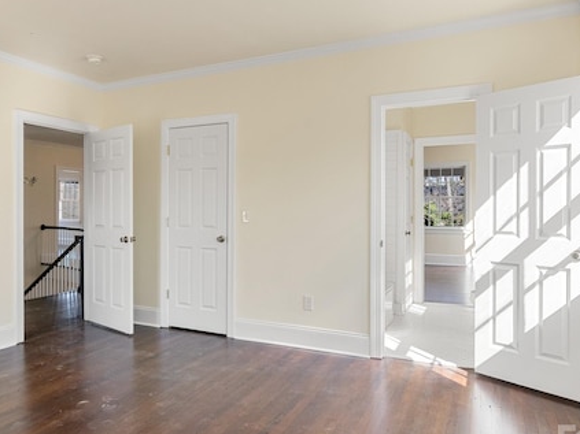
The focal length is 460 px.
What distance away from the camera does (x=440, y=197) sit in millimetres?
10272

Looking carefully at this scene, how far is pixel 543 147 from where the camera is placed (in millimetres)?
3131

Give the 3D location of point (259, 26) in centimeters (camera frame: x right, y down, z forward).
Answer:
(-23, -145, 348)

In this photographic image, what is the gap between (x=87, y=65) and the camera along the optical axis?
168 inches

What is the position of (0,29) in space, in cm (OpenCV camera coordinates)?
(-220, -143, 336)

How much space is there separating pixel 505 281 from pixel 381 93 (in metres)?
1.72

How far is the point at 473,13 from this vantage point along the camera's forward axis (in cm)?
335

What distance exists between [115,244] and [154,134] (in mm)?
1212

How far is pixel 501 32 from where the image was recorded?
11.4 ft

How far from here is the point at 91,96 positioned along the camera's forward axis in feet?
16.0

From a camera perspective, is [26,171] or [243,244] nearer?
[243,244]

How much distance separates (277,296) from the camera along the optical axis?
4.23 meters

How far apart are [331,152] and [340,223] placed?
2.04 ft

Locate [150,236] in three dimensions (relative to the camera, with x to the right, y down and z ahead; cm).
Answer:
(-149, 20, 482)

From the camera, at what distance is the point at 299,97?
4106mm

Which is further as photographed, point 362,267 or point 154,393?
point 362,267

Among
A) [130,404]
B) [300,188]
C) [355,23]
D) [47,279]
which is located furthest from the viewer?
[47,279]

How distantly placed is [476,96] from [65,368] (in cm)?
373

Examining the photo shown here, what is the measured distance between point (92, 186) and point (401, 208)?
3.50 meters

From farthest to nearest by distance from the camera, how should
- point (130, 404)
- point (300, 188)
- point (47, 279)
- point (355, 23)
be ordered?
point (47, 279)
point (300, 188)
point (355, 23)
point (130, 404)

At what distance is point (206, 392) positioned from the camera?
3.07 meters

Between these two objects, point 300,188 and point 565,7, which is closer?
point 565,7

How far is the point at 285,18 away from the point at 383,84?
3.27ft
